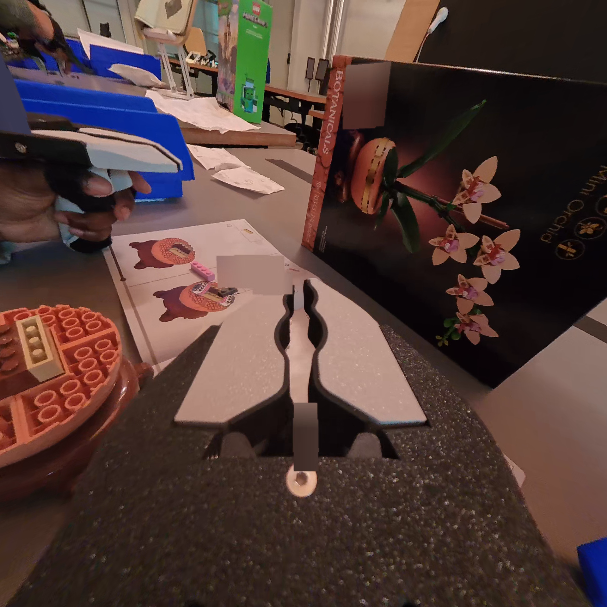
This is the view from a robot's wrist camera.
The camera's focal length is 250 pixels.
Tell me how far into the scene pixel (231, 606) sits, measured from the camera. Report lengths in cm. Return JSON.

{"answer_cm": 3.6}

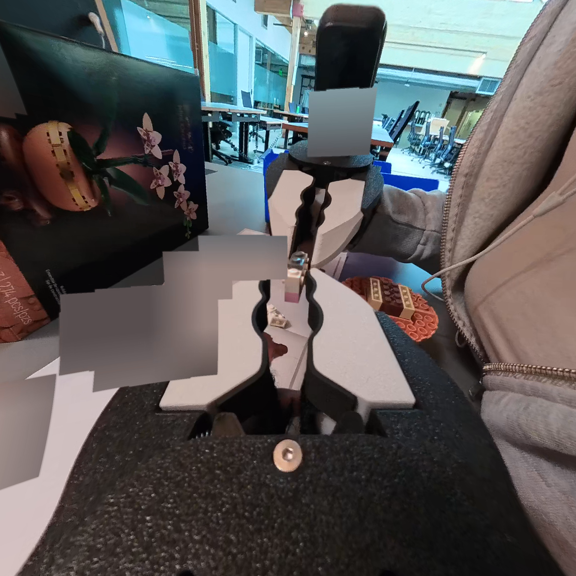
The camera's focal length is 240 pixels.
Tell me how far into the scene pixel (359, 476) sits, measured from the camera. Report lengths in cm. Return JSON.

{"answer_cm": 4.6}

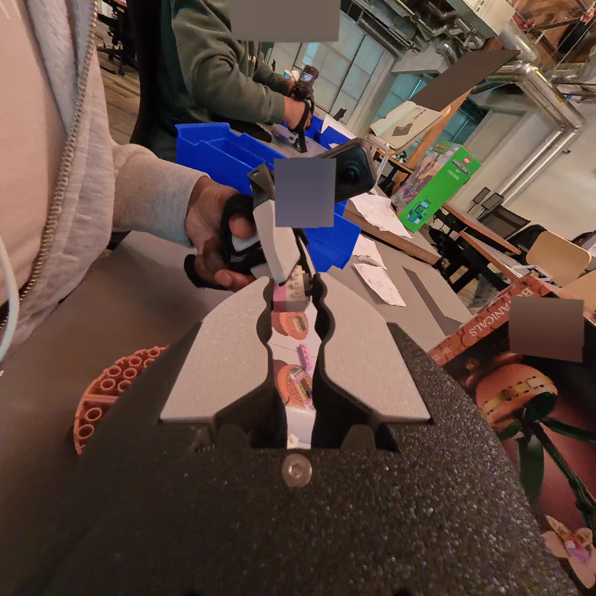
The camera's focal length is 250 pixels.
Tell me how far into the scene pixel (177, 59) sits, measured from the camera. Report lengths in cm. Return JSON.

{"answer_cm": 67.0}

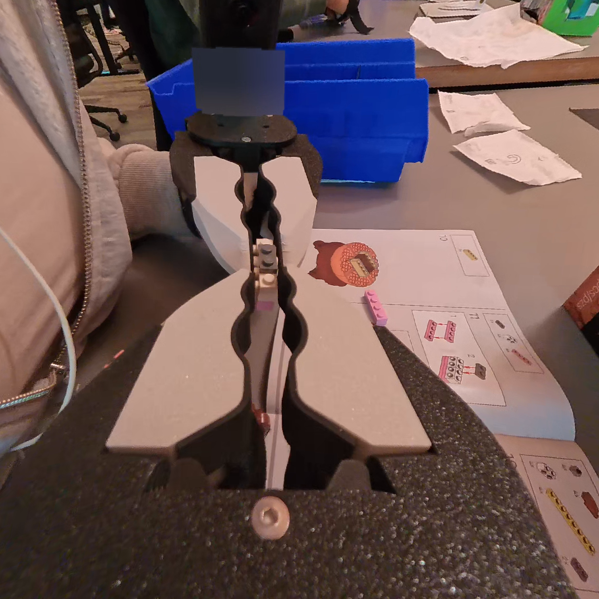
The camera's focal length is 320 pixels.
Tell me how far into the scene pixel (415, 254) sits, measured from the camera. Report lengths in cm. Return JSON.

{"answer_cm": 30.3}

